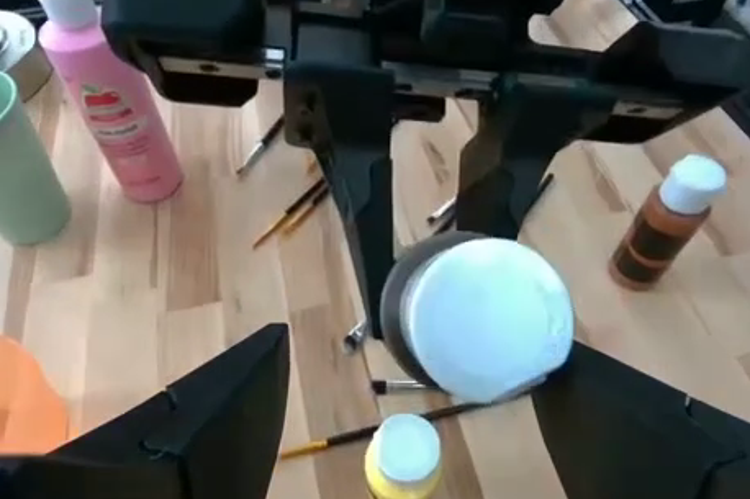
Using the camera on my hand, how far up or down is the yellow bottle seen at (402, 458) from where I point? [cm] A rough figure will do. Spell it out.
down nine centimetres

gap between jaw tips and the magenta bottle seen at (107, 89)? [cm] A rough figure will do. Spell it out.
thirty-two centimetres

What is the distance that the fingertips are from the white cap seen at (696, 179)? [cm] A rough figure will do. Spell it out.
twenty-six centimetres

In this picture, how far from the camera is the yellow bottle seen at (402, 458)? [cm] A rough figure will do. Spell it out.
twenty-one centimetres

